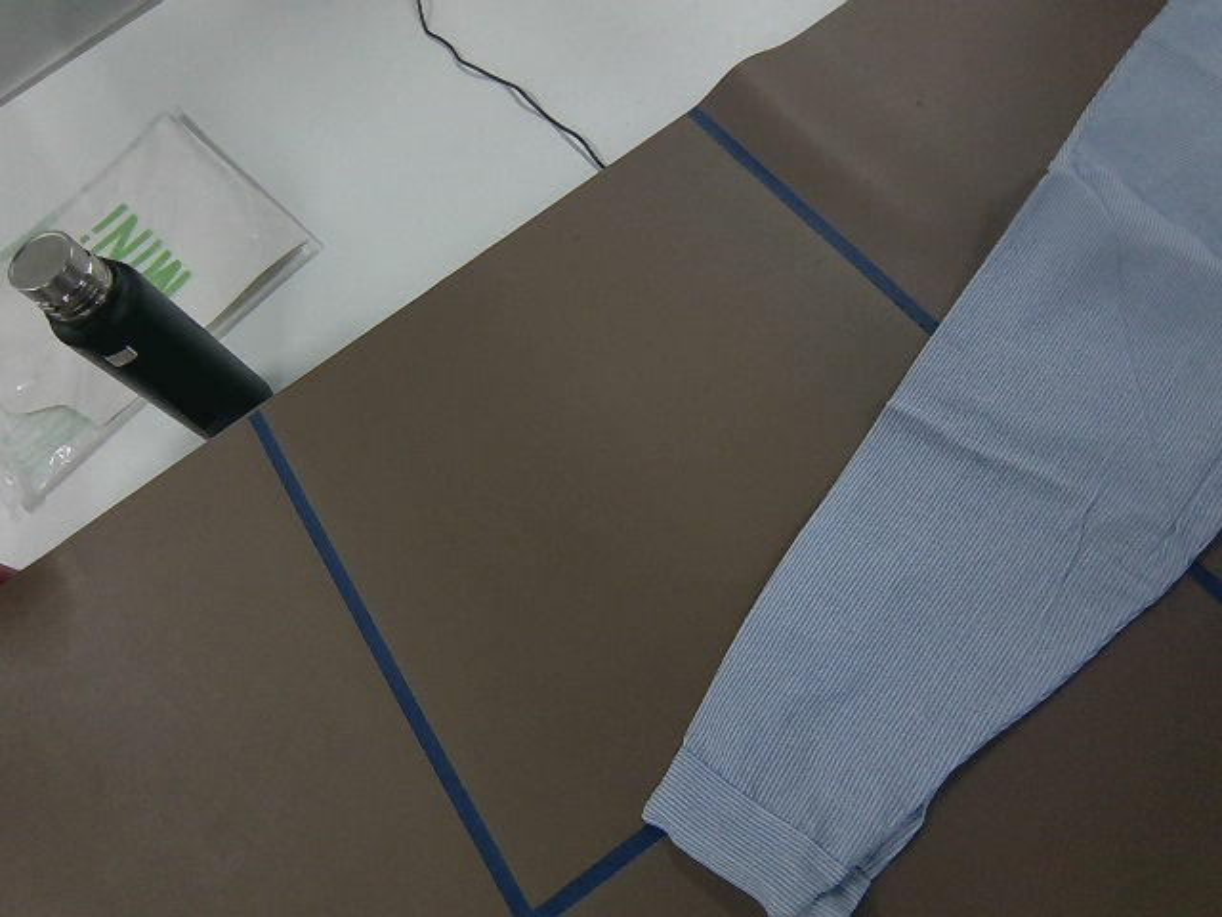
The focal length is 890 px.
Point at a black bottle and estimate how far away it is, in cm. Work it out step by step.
Pixel: (104, 310)
Endpoints: (109, 373), (163, 295)
Size in the image = √((163 - 109)² + (373 - 295)²) = 95 px
Physical size ≈ 6.7 cm
Depth = focal length · physical size / size in the image = 890 · 6.7 / 95 = 62.8 cm
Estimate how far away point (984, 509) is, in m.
0.513
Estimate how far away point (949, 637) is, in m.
0.488
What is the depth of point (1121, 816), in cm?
43.9
